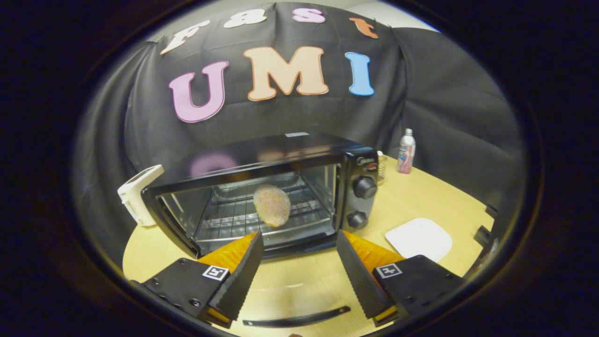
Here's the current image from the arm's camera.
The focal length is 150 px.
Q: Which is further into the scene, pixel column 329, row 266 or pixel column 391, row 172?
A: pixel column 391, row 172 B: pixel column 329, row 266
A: A
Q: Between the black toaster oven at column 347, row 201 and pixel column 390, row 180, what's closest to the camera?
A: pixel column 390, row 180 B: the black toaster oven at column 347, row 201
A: B
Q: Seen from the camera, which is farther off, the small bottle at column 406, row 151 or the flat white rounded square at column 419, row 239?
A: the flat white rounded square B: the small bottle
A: B
